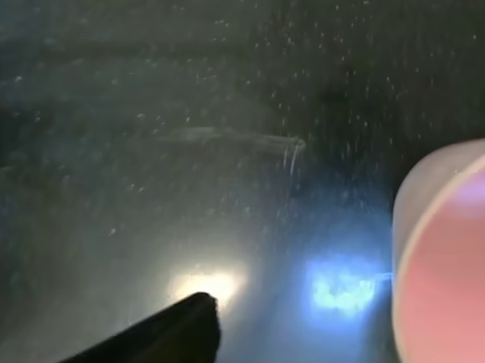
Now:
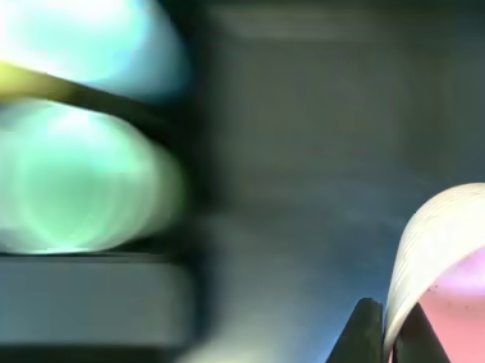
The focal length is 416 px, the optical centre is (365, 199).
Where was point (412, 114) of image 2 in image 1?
out of view
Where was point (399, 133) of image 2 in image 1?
out of view
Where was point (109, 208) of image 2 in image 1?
out of view
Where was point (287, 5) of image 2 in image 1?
out of view
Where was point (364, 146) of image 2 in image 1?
out of view
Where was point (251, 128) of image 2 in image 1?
out of view
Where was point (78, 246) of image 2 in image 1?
out of view
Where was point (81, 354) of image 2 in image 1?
out of view
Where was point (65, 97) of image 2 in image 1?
out of view
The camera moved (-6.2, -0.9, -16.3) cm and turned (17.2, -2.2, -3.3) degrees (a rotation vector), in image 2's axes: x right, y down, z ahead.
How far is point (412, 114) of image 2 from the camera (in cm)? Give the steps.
Match in image 1: out of view, so can't triangulate
Estimated depth ≈ 32.1 cm
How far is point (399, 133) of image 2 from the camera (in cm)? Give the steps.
Match in image 1: out of view, so can't triangulate
Estimated depth ≈ 31.9 cm
